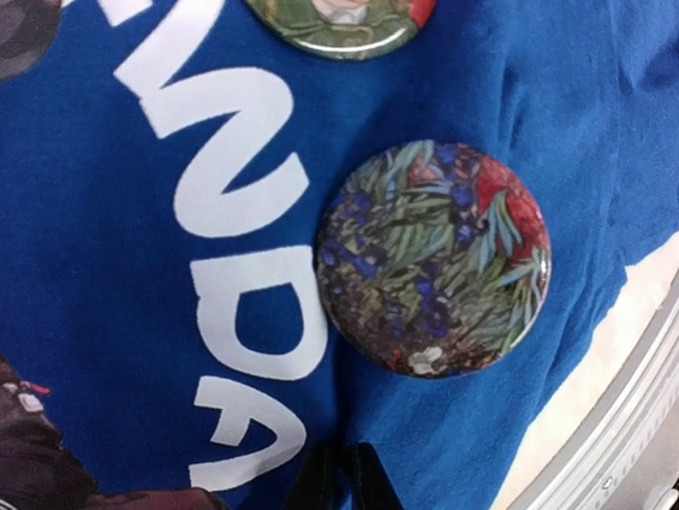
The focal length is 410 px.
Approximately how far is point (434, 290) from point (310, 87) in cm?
4.2

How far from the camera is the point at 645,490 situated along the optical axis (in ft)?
1.04

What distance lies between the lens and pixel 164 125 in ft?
0.20

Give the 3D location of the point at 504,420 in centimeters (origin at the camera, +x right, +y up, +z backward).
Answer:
(5.2, -5.3, -12.0)

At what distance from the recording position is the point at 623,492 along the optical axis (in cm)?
26.1

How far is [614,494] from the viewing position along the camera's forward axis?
0.25 m

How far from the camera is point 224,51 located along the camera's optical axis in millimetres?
61

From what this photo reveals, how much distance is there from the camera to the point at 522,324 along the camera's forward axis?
2.69 inches

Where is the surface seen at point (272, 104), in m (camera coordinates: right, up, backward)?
(-0.011, 0.026, -0.067)

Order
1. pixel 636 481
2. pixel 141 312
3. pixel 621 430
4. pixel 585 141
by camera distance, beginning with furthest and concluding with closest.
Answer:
pixel 636 481 → pixel 621 430 → pixel 585 141 → pixel 141 312

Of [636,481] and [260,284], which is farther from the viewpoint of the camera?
[636,481]

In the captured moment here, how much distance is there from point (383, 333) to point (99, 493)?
2.87 inches

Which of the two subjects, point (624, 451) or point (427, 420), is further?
point (624, 451)

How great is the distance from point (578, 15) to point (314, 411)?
0.423 ft

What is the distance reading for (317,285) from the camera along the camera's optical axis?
0.08m

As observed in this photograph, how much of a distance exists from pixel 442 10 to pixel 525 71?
1.14 inches

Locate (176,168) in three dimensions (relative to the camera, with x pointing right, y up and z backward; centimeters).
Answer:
(-2.6, 1.4, -6.2)

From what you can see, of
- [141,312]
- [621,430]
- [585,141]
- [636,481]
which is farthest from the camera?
[636,481]

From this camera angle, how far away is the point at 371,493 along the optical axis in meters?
0.07

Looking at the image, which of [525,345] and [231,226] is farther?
[525,345]

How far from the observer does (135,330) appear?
0.218ft

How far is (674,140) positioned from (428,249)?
5.61 inches

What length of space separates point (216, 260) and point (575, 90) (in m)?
0.10
